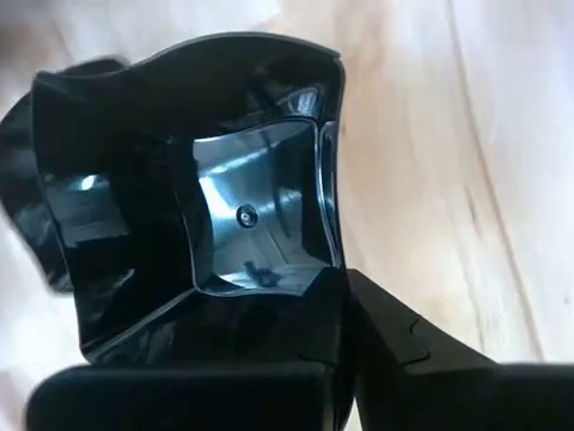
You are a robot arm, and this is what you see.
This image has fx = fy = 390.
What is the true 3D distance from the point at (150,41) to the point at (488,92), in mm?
140 millimetres.

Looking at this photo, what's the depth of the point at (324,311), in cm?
7.6 centimetres.

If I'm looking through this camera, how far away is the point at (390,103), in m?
0.153 metres.

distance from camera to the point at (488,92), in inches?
5.6 inches.

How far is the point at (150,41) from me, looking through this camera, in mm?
167 millimetres.

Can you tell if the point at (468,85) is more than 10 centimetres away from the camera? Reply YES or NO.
YES.

